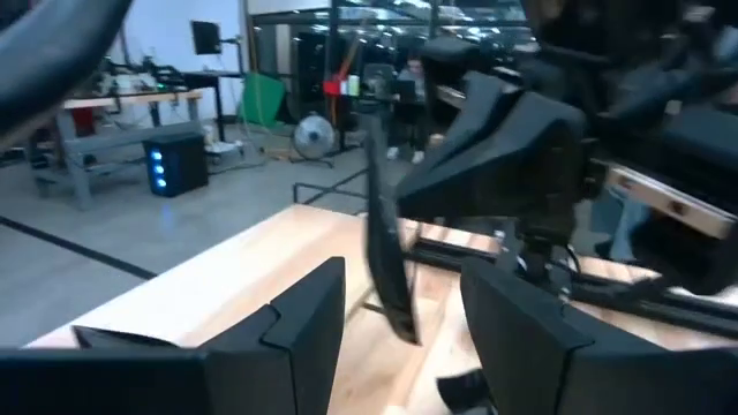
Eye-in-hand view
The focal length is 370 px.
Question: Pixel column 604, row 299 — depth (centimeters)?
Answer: Approx. 59.9 cm

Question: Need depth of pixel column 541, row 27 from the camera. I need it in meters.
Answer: Approx. 0.175 m

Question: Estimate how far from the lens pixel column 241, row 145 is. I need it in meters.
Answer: Approx. 4.710 m

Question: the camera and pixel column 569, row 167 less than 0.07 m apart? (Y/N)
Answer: N

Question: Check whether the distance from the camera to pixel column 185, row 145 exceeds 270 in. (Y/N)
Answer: N

